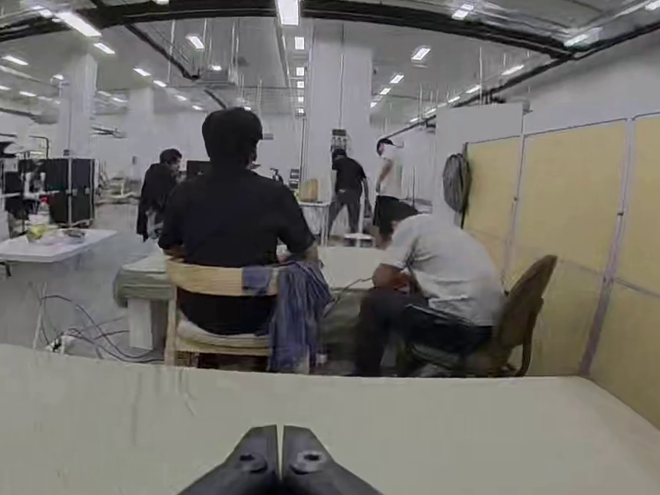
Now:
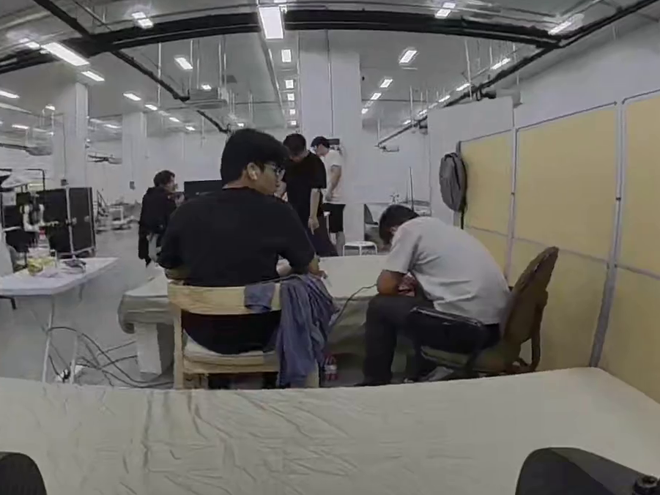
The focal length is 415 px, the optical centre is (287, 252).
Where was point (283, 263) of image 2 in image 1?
[282, 248]
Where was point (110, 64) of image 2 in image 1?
[123, 38]
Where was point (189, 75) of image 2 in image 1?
[200, 54]
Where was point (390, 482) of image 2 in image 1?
[375, 474]
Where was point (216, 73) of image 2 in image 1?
[228, 55]
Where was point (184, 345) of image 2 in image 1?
[177, 322]
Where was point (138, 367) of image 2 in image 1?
[129, 341]
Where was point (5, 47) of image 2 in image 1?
[18, 13]
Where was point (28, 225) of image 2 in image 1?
[28, 193]
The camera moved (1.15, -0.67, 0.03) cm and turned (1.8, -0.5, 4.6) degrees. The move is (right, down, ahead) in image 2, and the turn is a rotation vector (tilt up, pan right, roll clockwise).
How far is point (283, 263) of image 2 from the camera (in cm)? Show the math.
In image 1: (282, 248)
Lens distortion: small
Without the rotation = (282, 248) rotated by (-1.8, 0.5, -4.6) degrees = (286, 261)
Disparity in x = 286 - 283 = 3 px, too small to triangulate
Depth ≈ 144.5 cm
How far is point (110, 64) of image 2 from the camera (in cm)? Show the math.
In image 1: (123, 38)
Lens distortion: too large to triangulate
Depth ≈ 704.8 cm
